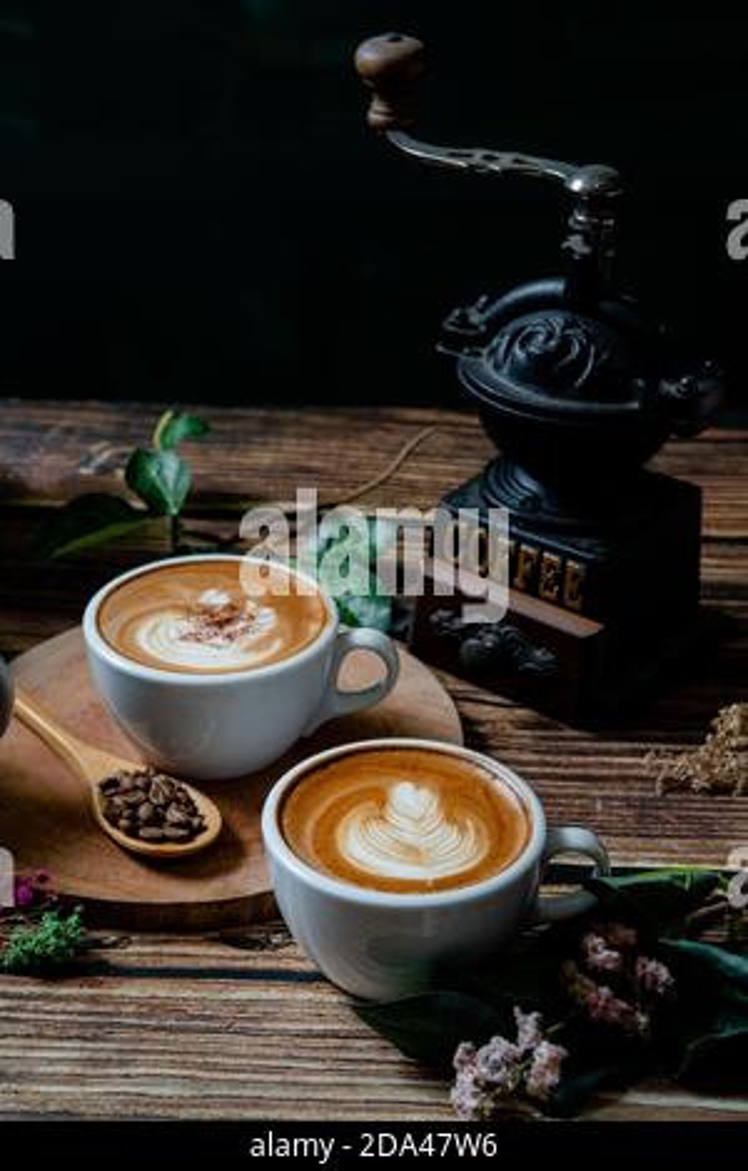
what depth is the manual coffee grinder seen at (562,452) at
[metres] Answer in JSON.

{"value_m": 1.135}

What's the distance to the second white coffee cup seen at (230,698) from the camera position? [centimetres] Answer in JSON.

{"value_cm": 107.6}

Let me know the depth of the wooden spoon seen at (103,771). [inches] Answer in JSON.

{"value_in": 43.4}

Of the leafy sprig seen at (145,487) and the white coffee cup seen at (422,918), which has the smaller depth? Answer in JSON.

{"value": "white coffee cup"}

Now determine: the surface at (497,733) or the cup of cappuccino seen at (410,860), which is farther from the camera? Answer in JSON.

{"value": "surface at (497,733)"}

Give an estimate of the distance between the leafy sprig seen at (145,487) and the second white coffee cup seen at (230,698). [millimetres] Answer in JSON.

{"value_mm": 216}

